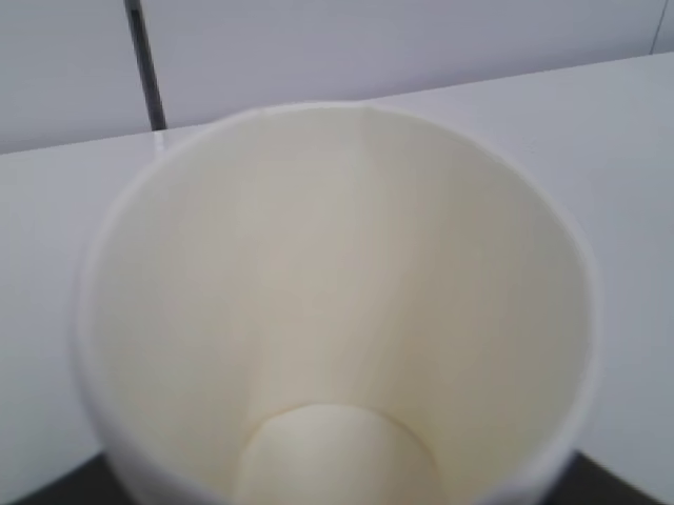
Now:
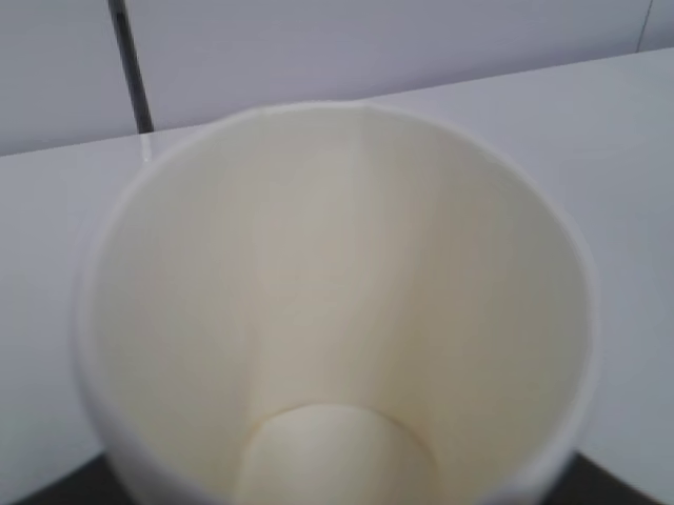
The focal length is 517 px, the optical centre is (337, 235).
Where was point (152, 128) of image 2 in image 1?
[165, 126]
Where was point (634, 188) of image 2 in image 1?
[648, 190]
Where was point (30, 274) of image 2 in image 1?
[44, 268]
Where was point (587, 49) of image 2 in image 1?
[600, 50]
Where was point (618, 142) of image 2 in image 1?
[632, 143]
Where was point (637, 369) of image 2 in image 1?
[651, 372]
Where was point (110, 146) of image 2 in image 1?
[123, 143]
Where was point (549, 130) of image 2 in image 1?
[562, 131]
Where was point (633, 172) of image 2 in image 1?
[647, 173]
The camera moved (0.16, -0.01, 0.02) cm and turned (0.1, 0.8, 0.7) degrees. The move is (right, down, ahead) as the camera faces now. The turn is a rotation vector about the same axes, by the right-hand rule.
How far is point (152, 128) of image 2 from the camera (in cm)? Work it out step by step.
In image 1: (165, 126)
Lens distortion: small
Without the rotation = (165, 126) rotated by (-0.1, -0.8, -0.7) degrees = (156, 129)
Parallax in x = 156 − 152 = 4 px, too small to triangulate
Depth by eye ≈ 28.9 cm
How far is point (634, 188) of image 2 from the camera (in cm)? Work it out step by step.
In image 1: (648, 190)
Lens distortion: small
Without the rotation = (648, 190) rotated by (-0.1, -0.8, -0.7) degrees = (638, 188)
Parallax in x = 638 − 634 = 4 px, too small to triangulate
Depth by eye ≈ 23.3 cm
